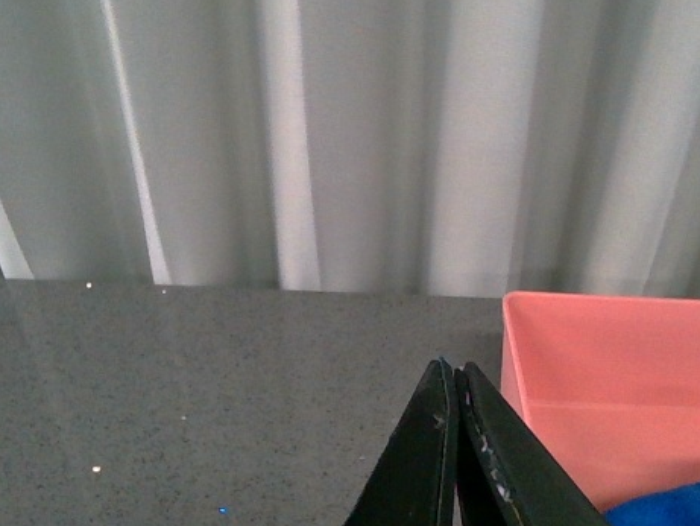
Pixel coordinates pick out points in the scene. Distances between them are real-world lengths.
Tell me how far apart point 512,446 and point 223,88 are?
55.3 cm

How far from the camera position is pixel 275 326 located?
598mm

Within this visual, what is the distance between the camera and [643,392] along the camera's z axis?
0.483 m

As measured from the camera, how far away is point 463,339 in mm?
574

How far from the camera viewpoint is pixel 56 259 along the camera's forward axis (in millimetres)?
677

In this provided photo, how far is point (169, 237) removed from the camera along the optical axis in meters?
0.631

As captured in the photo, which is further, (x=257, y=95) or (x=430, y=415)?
(x=257, y=95)

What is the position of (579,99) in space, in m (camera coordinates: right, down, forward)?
(0.215, -0.153, 0.548)

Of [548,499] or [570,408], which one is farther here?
[570,408]

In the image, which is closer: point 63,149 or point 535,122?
point 535,122

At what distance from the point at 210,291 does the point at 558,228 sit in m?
0.374

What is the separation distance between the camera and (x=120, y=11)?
504 millimetres

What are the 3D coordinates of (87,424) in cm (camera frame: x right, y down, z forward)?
(-20.6, 12.7, 49.1)

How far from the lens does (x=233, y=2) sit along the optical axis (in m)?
0.539

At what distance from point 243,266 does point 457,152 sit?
0.275 m

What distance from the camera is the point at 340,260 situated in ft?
2.078

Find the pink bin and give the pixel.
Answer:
(661, 356)

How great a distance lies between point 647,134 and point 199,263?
464 mm
